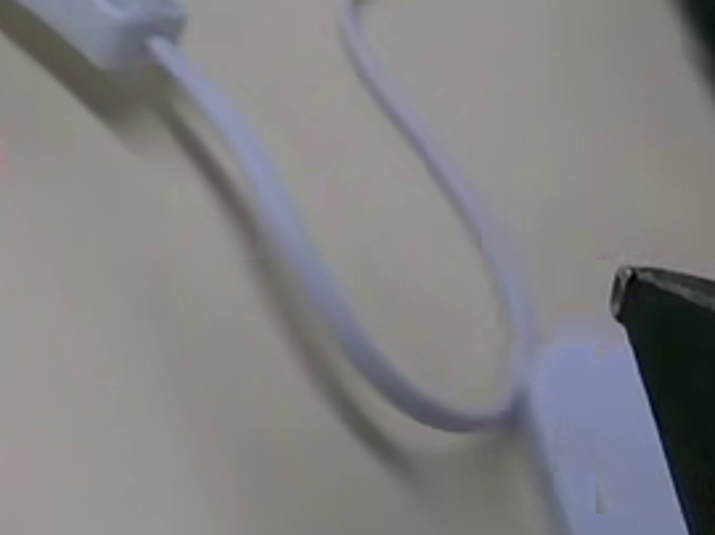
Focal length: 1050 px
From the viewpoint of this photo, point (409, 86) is 0.258 m away.
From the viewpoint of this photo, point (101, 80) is 0.230 m away.
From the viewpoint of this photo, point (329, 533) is 0.189 m away.
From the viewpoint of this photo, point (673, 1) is 0.311 m away.
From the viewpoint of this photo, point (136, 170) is 0.219 m away.
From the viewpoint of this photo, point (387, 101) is 0.251 m away.
